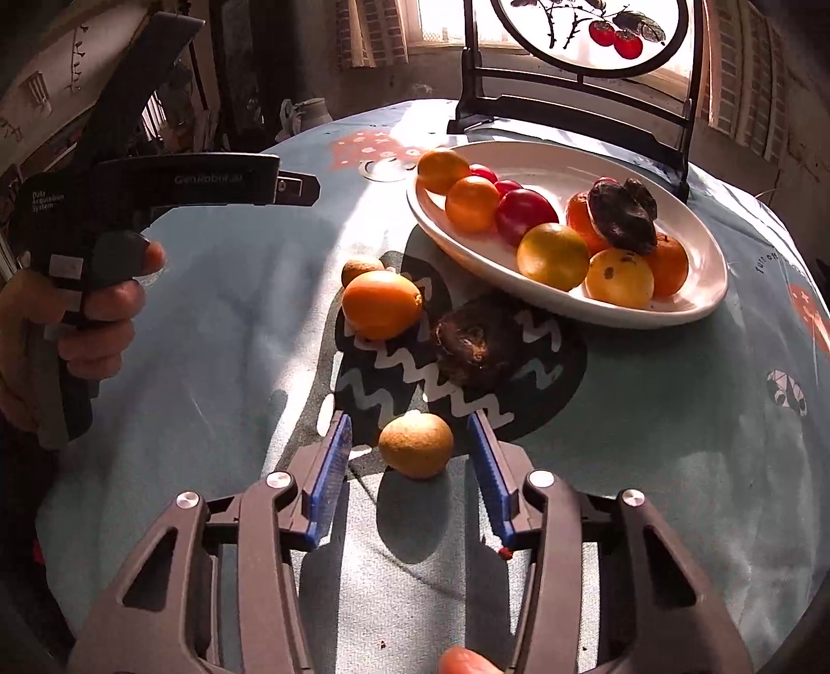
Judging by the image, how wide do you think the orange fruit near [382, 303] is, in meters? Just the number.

0.037

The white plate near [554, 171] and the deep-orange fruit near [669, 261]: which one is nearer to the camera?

deep-orange fruit

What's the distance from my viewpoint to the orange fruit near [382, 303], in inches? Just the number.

5.8

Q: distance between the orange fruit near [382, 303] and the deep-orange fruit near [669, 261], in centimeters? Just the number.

16.9

